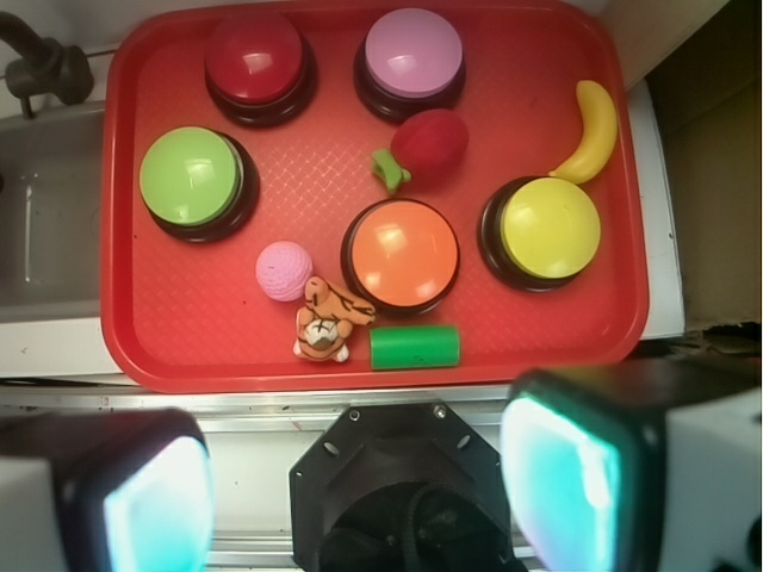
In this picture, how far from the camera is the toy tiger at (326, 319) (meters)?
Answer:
About 0.271 m.
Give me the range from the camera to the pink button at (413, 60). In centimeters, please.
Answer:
Approximately 27.6 cm.
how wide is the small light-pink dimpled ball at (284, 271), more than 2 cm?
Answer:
Yes
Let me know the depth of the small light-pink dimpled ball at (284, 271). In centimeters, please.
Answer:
Maybe 26.3 cm.
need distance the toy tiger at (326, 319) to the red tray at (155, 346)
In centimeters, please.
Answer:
I get 13.3 cm.
